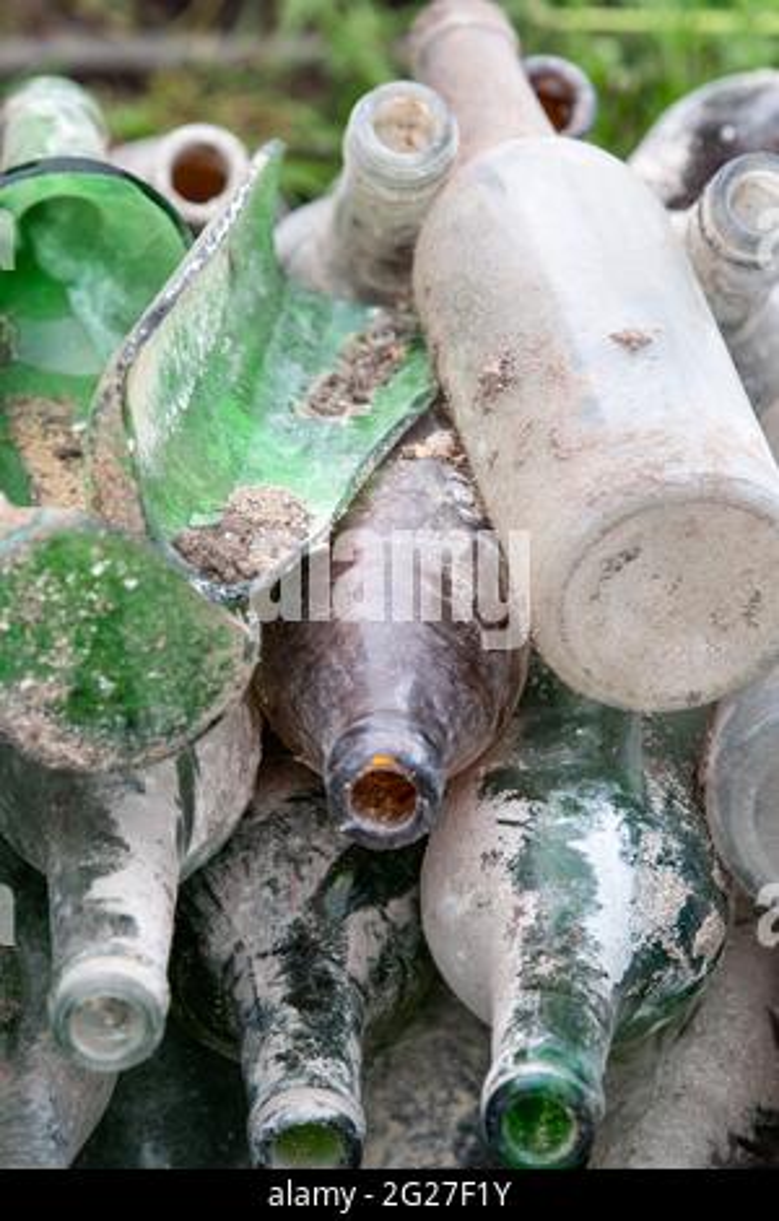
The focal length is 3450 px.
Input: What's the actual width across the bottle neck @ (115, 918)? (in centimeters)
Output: 3.1 cm
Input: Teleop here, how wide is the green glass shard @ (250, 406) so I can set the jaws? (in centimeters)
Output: 8.2 cm
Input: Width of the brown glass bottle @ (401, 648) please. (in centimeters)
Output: 7.0 cm
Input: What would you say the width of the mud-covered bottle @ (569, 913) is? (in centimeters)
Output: 8.2 cm
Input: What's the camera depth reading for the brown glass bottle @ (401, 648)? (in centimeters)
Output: 91.9 cm
